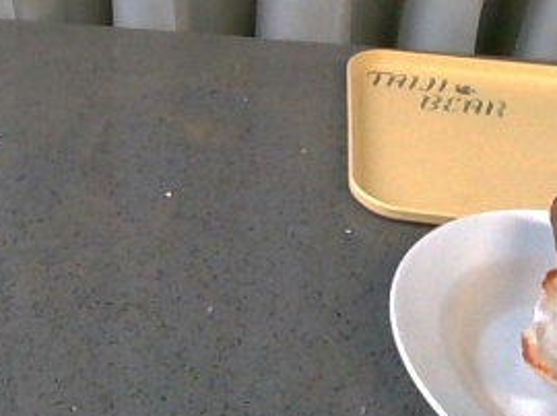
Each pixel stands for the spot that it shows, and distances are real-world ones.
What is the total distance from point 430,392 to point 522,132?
30.3 centimetres

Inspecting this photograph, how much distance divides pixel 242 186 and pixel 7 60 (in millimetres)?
266

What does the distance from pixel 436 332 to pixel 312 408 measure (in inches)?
2.87

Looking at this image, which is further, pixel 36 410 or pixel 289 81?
pixel 289 81

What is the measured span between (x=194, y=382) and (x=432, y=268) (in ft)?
0.459

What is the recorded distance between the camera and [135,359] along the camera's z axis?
0.413m

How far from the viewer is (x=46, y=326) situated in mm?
424

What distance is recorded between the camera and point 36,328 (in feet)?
1.389

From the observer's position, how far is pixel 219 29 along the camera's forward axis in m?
0.752

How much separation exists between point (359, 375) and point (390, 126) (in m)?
0.247

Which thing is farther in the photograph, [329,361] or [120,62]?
[120,62]

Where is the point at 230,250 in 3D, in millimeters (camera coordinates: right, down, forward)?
(-30, 24, 490)

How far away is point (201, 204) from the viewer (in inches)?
20.66

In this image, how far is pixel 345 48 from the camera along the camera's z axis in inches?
28.81

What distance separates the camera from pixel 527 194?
1.838 feet

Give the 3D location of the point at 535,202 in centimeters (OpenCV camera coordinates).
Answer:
(16.1, -0.4, 55.2)

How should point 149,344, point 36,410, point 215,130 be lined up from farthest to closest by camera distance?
point 215,130
point 149,344
point 36,410

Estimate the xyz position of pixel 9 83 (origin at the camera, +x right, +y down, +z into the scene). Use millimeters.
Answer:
(-218, -101, 641)

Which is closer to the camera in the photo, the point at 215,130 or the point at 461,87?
the point at 215,130

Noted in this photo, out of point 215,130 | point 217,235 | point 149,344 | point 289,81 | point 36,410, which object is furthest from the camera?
point 289,81

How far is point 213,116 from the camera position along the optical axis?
2.030 feet

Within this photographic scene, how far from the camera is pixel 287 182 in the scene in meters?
0.552

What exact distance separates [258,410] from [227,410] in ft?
0.048
